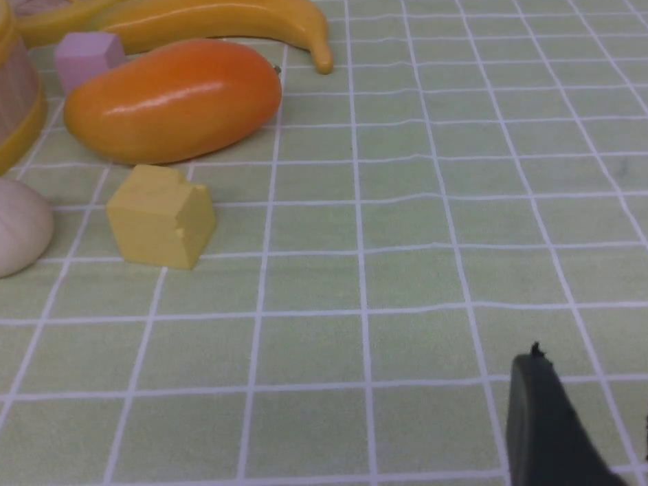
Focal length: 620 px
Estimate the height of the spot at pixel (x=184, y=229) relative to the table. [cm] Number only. 2.4
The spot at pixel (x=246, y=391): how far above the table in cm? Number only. 0.0
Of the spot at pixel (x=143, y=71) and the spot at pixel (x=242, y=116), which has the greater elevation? spot at pixel (x=143, y=71)
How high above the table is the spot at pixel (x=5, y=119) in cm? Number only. 2.4
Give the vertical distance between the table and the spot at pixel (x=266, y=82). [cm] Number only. 3.6
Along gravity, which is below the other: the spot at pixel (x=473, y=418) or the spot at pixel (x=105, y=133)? spot at pixel (x=473, y=418)
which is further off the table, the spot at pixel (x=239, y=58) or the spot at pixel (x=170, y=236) spot at pixel (x=239, y=58)
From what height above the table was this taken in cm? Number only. 21.9
